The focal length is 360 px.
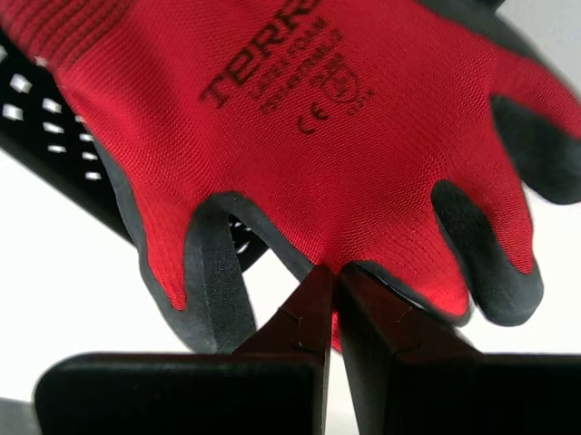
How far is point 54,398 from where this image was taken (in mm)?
35

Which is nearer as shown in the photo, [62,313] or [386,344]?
[386,344]

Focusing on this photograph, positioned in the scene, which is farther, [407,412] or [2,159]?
[2,159]

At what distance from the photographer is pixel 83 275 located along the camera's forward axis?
222 mm

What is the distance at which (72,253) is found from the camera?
0.710 ft

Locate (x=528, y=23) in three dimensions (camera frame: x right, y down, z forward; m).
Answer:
(0.109, -0.089, 0.162)

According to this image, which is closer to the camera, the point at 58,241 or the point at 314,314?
the point at 314,314

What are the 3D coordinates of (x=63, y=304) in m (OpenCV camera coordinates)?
(-0.149, 0.058, 0.231)

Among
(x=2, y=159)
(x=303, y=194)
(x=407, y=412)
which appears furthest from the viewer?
(x=2, y=159)

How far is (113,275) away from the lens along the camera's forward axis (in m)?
0.221

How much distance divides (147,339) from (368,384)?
0.689 ft

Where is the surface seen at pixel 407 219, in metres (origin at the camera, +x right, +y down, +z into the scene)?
(0.034, 0.001, 0.104)

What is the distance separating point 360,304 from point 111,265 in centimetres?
19.1

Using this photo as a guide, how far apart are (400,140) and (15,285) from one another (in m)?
0.250

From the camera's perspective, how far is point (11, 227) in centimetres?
21.0

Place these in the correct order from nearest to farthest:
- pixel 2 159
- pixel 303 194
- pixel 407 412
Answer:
pixel 407 412
pixel 303 194
pixel 2 159

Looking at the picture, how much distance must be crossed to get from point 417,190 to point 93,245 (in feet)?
0.629

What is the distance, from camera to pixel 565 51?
6.53 inches

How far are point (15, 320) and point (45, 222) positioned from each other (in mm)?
81

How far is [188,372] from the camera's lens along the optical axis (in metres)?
0.033

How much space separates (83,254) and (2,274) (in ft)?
0.187

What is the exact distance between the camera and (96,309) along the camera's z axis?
0.231 m

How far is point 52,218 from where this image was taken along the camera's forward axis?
0.682 feet
